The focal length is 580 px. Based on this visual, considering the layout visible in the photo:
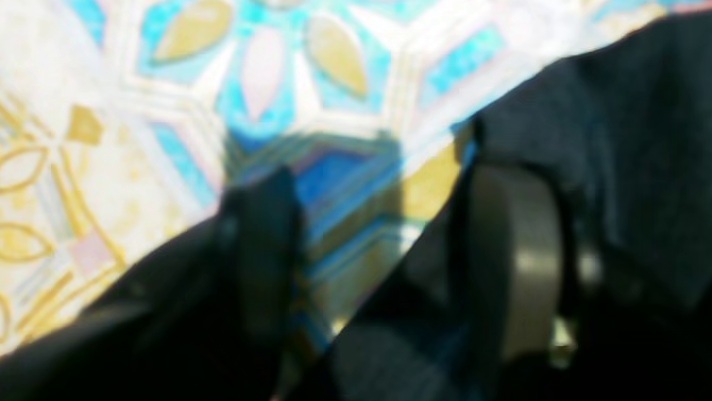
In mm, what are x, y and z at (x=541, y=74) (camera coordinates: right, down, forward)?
(36, -24, 110)

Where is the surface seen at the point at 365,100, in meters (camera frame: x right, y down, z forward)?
(0.002, -0.020, 0.117)

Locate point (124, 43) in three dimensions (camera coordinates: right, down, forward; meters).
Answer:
(-0.046, -0.031, 0.122)

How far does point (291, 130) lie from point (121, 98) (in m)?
0.04

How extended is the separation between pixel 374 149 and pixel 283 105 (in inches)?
0.80

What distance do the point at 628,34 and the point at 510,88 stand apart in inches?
0.94

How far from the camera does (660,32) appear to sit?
0.343 ft

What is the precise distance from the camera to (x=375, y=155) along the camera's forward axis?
11.6 centimetres

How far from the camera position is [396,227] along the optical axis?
0.12 meters

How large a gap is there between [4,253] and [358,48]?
0.08 metres

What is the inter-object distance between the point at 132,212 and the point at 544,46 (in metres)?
0.09

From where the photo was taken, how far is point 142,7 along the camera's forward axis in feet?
0.40

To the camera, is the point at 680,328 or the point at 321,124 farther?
the point at 321,124

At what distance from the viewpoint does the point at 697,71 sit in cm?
10.2

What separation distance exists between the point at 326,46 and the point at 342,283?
0.05m

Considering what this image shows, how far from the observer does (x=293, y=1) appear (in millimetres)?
119

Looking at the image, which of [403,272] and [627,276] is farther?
[403,272]

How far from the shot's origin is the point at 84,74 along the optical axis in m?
0.12

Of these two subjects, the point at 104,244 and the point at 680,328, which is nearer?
the point at 680,328

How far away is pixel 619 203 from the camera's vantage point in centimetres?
10.3

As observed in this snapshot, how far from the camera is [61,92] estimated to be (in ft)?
0.40
